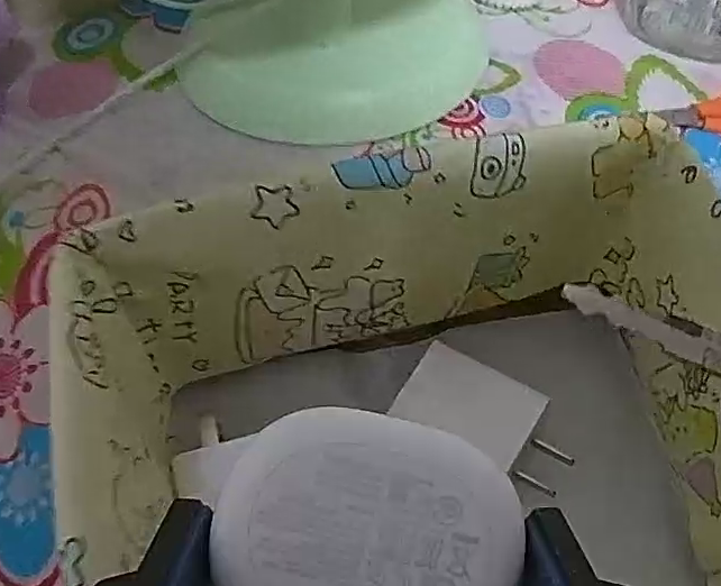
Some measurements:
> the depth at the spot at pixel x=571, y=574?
It's roughly 91 mm from the lens.
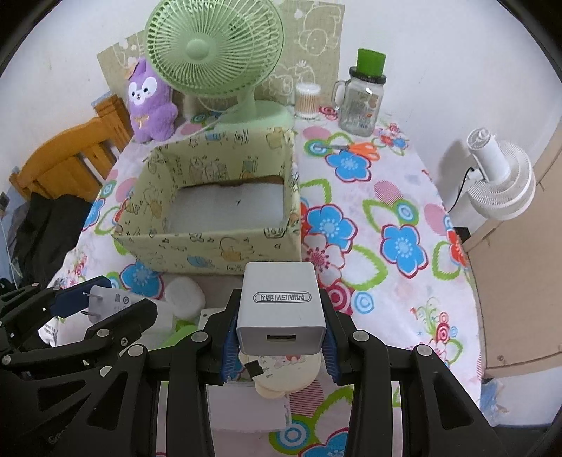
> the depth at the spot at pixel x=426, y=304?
It's roughly 228 mm from the lens.
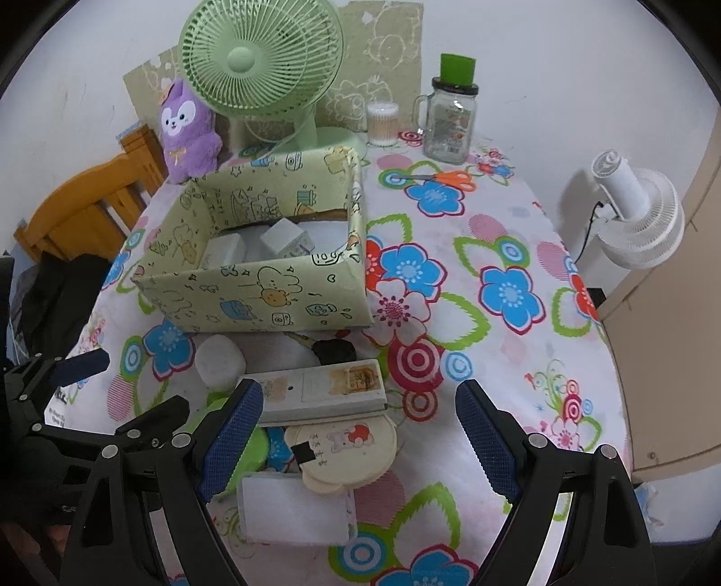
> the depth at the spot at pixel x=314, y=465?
It's roughly 162 mm from the lens.
